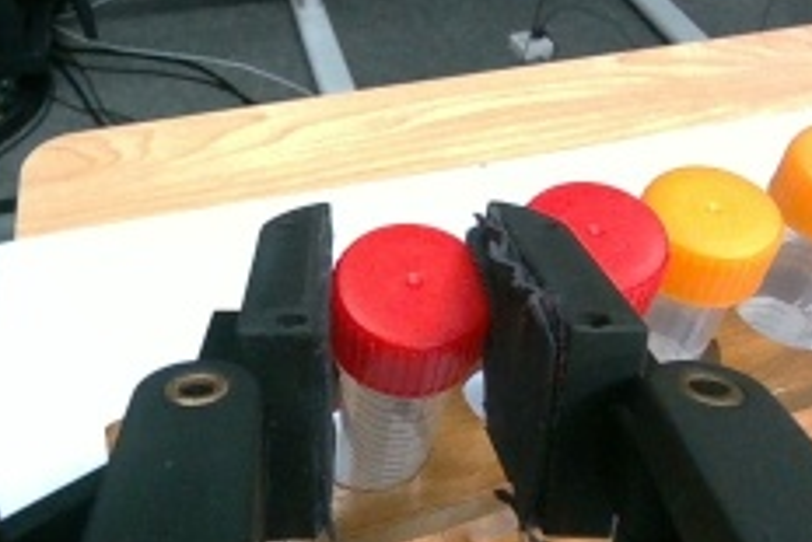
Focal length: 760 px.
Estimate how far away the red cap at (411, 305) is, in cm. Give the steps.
True size ≈ 2.0 cm
Opposite edges: (411, 225), (411, 396)
Size in the image = 396 - 225 = 171 px
Depth = focal length × true size / size in the image = 760 × 2.0 / 171 = 8.9 cm
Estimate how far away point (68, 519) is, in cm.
6.9
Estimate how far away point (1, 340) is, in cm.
25.6
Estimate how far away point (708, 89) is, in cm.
39.4
